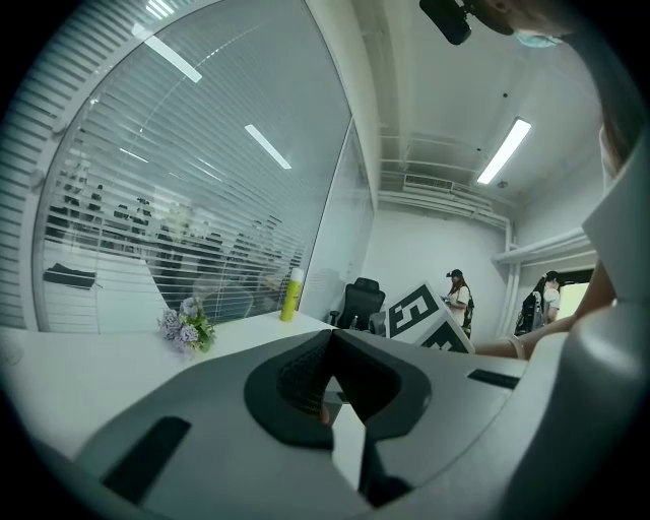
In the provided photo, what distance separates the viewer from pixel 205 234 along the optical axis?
1.208ft

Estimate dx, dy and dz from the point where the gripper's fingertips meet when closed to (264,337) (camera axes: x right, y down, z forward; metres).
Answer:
(-0.217, 0.215, 0.349)

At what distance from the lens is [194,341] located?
0.870 feet

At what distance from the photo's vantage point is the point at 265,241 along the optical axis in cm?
59.6

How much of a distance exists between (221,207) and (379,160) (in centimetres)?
286.1

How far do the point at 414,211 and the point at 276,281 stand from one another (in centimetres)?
326.2

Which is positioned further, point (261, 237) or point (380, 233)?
point (380, 233)

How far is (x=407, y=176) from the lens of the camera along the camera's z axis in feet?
7.717

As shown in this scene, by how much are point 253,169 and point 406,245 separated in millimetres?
3052

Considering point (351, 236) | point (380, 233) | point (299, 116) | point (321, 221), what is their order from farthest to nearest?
1. point (380, 233)
2. point (351, 236)
3. point (321, 221)
4. point (299, 116)

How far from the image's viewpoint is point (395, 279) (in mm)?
2825

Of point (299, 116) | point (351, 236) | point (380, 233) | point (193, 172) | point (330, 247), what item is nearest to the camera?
point (193, 172)

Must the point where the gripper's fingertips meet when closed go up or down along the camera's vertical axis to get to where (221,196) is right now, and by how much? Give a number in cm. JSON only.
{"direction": "up", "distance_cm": 23.6}

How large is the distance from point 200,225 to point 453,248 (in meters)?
3.688

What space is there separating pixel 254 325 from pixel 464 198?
3587mm

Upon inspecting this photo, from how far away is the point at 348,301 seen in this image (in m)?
1.856

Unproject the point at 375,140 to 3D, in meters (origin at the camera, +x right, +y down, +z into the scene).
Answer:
(0.710, -1.725, 1.872)

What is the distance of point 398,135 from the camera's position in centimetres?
204.0

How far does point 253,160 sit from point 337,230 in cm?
91.5

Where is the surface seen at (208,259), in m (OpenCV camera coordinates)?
(-0.353, 0.005, 0.392)

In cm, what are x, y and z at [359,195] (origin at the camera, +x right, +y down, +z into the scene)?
(37.6, -73.1, 169.6)

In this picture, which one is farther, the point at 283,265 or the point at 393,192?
the point at 393,192

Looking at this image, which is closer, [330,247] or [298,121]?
[298,121]

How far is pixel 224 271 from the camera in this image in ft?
1.482

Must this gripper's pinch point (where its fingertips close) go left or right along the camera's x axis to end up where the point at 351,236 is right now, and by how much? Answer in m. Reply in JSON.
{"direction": "right", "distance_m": 0.284}

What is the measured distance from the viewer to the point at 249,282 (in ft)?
1.839

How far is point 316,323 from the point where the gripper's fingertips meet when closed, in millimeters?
699
